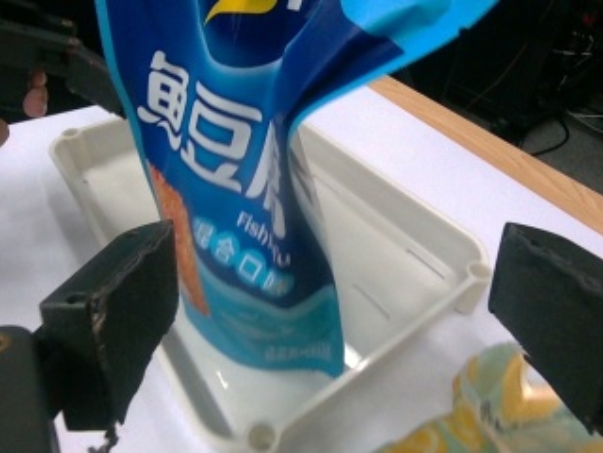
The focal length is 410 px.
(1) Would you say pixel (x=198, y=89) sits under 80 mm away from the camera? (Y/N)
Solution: N
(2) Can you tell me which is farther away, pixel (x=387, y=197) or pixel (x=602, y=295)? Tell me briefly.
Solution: Pixel (x=387, y=197), it's more distant.
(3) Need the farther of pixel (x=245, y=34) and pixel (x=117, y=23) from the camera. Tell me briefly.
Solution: The farther one is pixel (x=117, y=23).
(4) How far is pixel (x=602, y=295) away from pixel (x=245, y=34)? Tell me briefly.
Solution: 126 mm
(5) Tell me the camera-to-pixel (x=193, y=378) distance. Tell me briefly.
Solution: Pixel (x=193, y=378) sits about 238 mm away.
